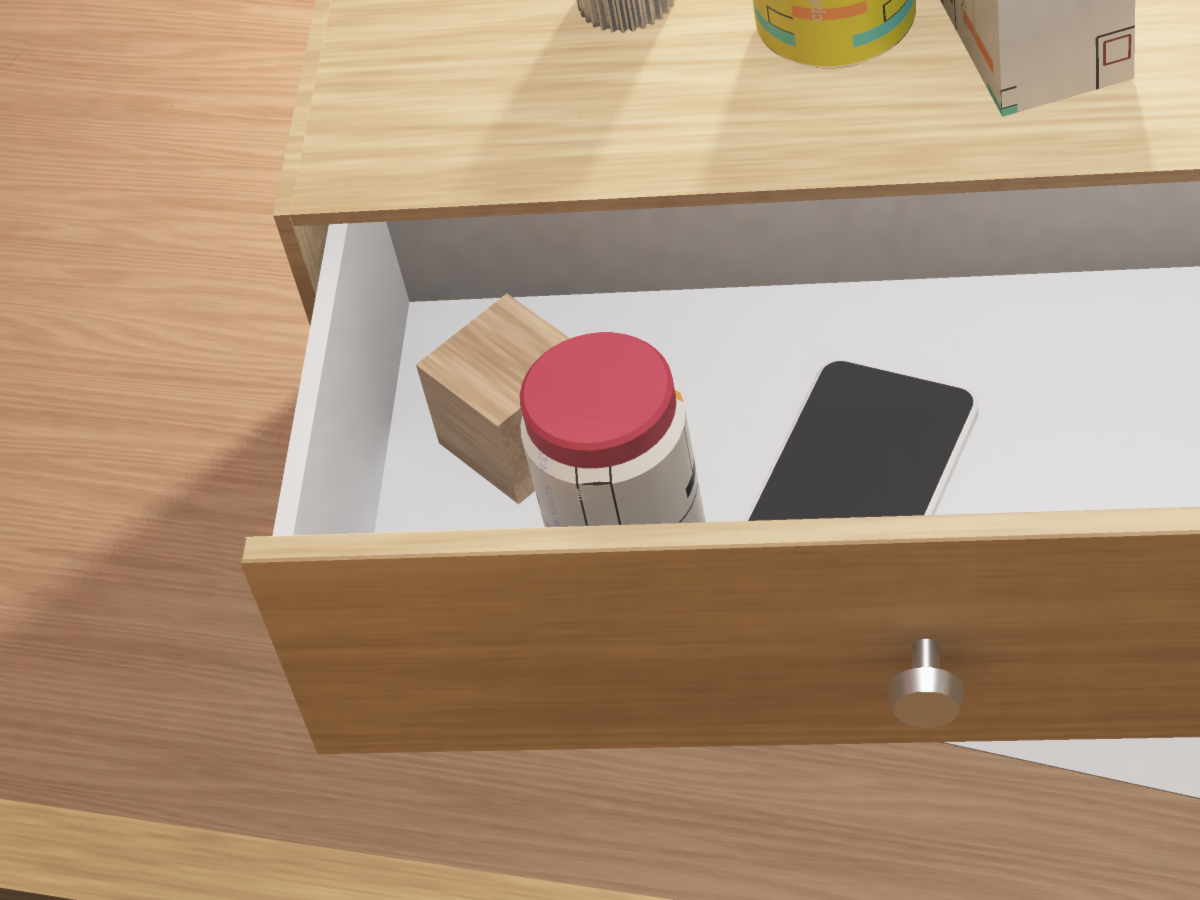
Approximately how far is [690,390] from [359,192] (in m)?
0.18

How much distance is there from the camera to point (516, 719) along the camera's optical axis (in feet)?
3.52

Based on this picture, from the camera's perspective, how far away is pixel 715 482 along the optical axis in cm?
116.1

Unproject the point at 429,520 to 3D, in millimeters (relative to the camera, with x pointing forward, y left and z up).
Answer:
(1170, 73, -30)

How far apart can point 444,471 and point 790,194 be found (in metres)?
0.21

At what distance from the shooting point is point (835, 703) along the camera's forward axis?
1.05m

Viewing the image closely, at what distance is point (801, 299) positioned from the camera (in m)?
1.22

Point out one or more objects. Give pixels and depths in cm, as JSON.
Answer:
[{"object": "jar", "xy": [608, 435], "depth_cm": 103.3}]

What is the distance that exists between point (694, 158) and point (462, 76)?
11.4 cm

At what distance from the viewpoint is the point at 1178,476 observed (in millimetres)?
1128

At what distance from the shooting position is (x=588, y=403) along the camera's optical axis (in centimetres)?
104.5

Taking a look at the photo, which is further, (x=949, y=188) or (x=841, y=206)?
(x=841, y=206)

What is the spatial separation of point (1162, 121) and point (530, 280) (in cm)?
30.7

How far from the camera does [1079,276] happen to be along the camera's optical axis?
3.953ft

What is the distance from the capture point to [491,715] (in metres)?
1.07

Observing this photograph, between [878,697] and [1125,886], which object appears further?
[1125,886]

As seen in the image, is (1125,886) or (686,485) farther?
(1125,886)

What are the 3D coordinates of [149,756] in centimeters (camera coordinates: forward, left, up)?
(129.8, 21.3, -14.5)
